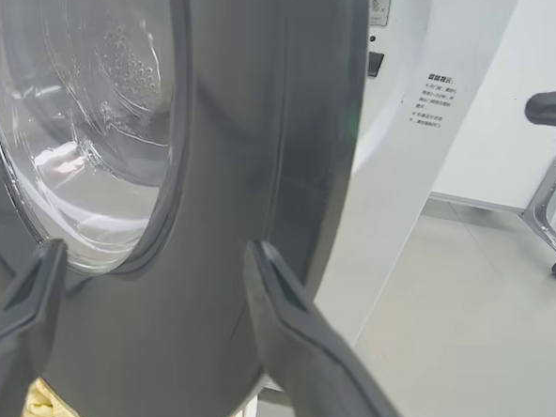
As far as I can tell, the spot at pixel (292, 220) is 5.7 in from the camera.
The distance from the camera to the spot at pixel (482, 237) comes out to 50.9 in.
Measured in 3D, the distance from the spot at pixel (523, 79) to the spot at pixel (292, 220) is 45.5 in.
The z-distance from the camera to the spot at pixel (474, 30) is 16.5 in.
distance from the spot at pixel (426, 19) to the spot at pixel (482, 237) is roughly 38.4 in
